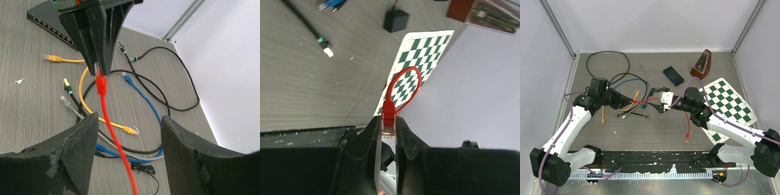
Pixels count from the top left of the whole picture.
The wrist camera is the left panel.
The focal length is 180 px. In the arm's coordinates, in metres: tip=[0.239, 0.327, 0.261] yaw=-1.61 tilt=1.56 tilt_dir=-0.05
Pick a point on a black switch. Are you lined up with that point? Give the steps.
Black switch: pixel (45, 24)
Going straight down, the gripper lands at: (58, 180)
Gap right in the image ≈ -0.135 m
Gap up in the image ≈ 0.366 m
Image right, in the arm's axes = (cos(yaw), sin(yaw)) = (cos(-1.61), sin(-1.61)) = (-0.039, -0.999)
Image up, in the arm's axes = (-sin(yaw), cos(yaw)) = (0.999, -0.039)
Move = gap right · image right + gap up · image up = -0.135 · (-0.039, -0.999) + 0.366 · (0.999, -0.039) = (0.371, 0.121) m
Goal = tip + move = (0.239, 0.327) + (0.371, 0.121) = (0.610, 0.448) m
Length of the move = √(0.371² + 0.121²) = 0.390 m
Lined up (within 0.02 m)? 0.390 ≥ 0.02, so no
